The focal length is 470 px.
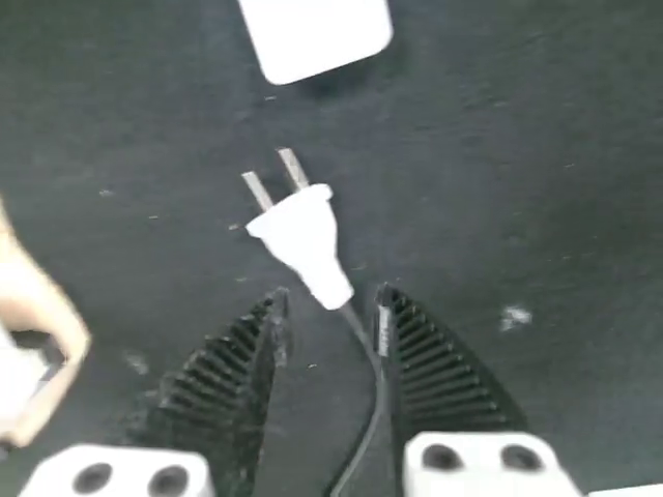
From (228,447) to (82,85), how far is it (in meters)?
0.110

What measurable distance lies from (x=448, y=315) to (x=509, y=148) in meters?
0.062

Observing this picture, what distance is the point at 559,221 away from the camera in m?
0.150

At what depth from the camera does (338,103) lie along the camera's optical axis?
5.34 inches

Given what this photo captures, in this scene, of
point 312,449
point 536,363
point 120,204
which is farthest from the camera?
point 312,449

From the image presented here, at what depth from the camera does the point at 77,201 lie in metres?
0.152

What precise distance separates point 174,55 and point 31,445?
6.94 inches

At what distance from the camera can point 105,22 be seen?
0.421 feet

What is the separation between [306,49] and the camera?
126 millimetres

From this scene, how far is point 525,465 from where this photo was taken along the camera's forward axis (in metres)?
0.077

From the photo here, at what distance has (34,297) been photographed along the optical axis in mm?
168

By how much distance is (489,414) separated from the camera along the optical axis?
0.285 feet

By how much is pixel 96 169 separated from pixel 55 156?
0.013 metres

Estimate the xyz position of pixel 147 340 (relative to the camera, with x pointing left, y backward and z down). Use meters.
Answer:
(0.066, -0.175, 0.036)

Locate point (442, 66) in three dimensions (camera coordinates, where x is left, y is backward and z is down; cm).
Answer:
(-3.2, -13.0, -4.8)

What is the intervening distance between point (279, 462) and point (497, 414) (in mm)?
142

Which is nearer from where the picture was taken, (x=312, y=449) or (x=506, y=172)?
(x=506, y=172)

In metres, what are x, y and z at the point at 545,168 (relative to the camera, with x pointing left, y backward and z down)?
(-0.066, -0.143, -0.022)

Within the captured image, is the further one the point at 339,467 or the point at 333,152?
the point at 339,467

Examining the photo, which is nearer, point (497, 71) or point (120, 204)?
point (497, 71)

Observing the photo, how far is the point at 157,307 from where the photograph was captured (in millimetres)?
169

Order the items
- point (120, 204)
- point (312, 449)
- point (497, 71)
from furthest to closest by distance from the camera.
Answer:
point (312, 449) > point (120, 204) > point (497, 71)

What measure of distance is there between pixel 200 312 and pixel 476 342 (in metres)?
0.101
